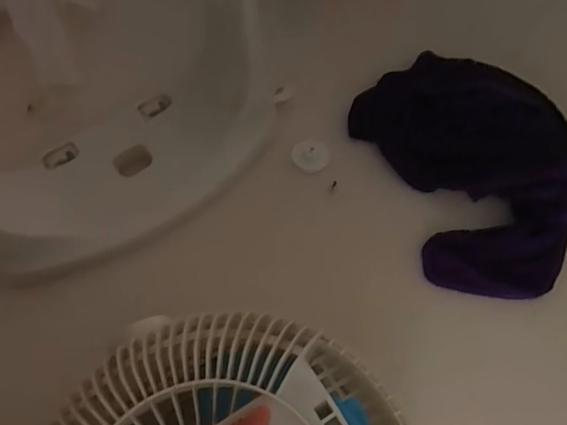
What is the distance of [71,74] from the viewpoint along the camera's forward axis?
0.497m

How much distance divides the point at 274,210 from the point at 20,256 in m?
0.206

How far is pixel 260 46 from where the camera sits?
1.352 ft

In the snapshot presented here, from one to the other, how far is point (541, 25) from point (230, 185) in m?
0.601

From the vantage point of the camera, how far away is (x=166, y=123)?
1.473 ft

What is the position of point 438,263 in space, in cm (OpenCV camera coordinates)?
(12.6, 4.1, 38.9)

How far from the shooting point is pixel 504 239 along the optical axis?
1.259 feet

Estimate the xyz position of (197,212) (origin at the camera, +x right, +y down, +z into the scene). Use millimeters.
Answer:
(-75, 0, 418)

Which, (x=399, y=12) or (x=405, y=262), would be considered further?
(x=399, y=12)

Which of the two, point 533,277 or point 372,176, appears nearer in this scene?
point 533,277

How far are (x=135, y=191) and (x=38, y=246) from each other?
89 mm

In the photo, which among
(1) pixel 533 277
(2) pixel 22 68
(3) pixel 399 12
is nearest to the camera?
(1) pixel 533 277

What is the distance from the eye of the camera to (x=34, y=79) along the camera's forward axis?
1.595 feet

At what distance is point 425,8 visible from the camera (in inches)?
25.47

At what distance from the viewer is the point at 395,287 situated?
16.36 inches

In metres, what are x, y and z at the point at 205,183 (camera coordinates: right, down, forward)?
(-0.069, -0.026, 0.425)

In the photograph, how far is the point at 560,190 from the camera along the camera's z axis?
384 mm

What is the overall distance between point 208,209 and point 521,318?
0.907ft

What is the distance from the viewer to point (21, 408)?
17.37 inches

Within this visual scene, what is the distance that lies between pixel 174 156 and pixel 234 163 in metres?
0.055

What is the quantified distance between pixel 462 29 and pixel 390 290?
18.74 inches

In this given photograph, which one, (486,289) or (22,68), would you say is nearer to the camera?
(486,289)

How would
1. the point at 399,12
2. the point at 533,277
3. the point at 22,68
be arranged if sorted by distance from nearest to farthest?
the point at 533,277, the point at 22,68, the point at 399,12
